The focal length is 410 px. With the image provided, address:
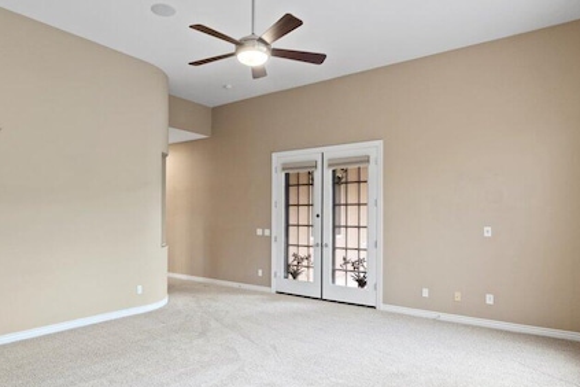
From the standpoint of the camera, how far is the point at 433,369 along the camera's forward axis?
357 cm

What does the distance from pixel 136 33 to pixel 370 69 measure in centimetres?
321

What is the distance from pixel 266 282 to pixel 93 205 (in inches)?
127

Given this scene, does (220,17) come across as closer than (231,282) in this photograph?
Yes

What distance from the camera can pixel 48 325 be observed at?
4281 mm

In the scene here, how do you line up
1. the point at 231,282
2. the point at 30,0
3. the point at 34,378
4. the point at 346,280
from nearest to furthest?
the point at 34,378, the point at 30,0, the point at 346,280, the point at 231,282

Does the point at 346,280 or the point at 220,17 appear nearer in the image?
the point at 220,17

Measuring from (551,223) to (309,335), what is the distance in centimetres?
291

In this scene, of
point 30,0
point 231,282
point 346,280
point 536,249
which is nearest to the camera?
point 30,0

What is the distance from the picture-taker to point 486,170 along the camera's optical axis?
517 centimetres

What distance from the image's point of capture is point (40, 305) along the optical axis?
4.22 meters

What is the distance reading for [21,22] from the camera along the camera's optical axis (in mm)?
4195

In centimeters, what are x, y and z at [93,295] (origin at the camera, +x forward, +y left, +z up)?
(479, 243, -127)

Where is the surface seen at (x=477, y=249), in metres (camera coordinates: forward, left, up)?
(5.17, -2.24, -0.69)

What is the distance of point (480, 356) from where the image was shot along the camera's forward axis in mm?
3978

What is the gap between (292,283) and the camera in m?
6.67

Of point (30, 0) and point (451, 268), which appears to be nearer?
point (30, 0)

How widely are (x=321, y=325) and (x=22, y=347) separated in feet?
10.6

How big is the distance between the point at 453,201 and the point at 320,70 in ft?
8.40

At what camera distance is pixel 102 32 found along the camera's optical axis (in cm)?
465

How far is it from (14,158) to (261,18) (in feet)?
9.83

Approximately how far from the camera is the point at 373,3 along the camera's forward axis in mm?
4239

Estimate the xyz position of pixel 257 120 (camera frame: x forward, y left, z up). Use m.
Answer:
(7.20, 0.60, 1.26)
